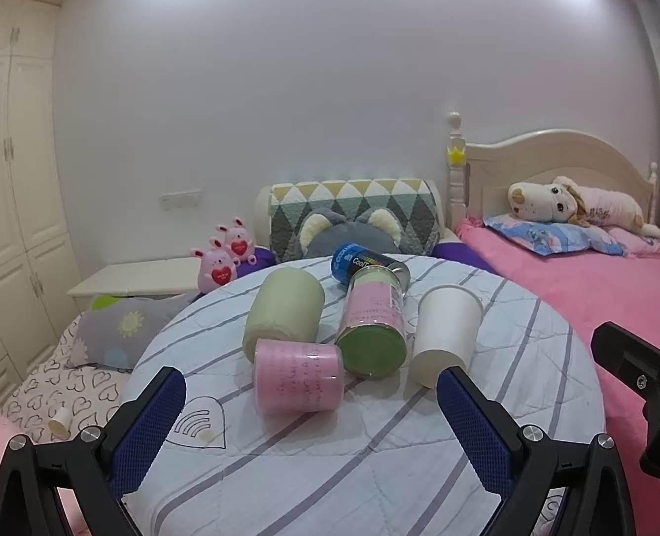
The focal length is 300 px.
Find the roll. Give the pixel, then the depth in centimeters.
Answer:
(297, 376), 21.2 centimeters

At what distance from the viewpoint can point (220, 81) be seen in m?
1.11

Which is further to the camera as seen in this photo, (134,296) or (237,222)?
(134,296)

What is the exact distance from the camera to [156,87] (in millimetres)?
1110

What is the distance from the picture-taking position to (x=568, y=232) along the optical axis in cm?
93.7

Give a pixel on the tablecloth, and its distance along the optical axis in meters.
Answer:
[341,475], 0.173 meters

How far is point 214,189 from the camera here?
1.31 metres

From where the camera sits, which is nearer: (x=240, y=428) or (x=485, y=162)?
(x=240, y=428)

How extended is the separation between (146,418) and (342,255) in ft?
1.26

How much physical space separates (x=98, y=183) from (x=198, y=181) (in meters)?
0.68

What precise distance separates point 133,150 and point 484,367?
166.0cm

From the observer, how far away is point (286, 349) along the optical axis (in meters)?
0.23

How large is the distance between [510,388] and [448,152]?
3.813 ft

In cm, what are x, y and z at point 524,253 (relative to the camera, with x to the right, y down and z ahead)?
(70.0, -5.9, 93.3)

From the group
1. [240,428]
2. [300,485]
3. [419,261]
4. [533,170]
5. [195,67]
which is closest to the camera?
[300,485]

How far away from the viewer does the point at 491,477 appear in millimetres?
63

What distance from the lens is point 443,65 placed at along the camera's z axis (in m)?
1.05

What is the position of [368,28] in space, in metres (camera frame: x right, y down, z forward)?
(0.186, -1.034, 1.006)

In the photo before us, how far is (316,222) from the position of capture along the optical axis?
1069mm
